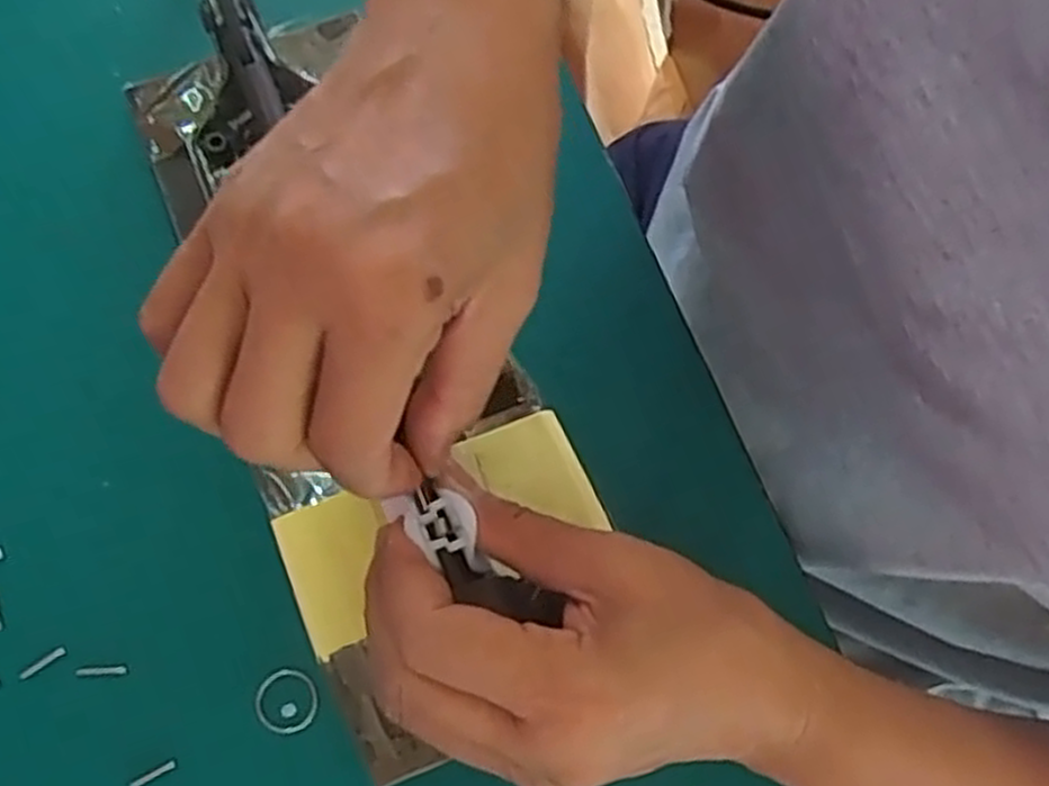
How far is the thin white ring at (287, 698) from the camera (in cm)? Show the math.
Endpoints: (287, 668), (287, 736)
Real size ≈ 2.3 cm
Size in pixels = 736 − 668 = 68 px
Focal length ≈ 890 px
Depth = focal length × real size ÷ size in pixels = 890 × 2.3 ÷ 68 = 30.1 cm
